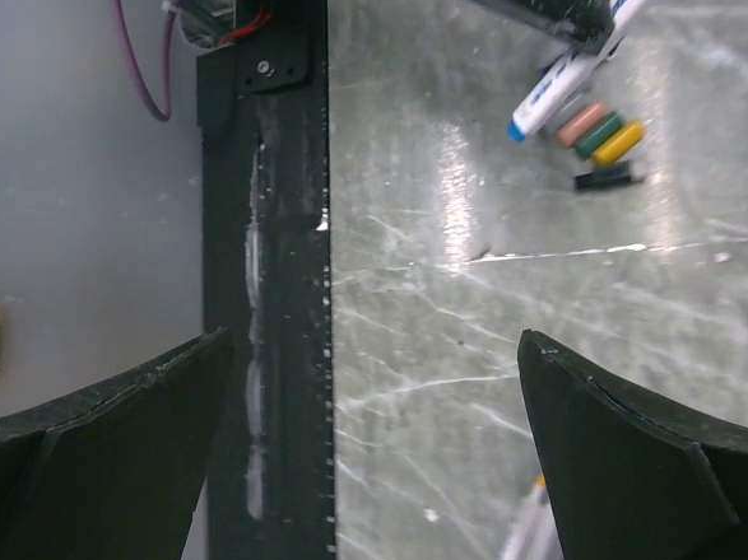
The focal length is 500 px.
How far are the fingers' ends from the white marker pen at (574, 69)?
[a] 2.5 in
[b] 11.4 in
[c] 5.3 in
c
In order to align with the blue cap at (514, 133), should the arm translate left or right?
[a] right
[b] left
a
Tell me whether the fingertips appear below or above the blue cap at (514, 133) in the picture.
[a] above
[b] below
b
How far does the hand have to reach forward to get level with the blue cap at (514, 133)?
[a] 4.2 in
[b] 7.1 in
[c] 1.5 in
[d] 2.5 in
a
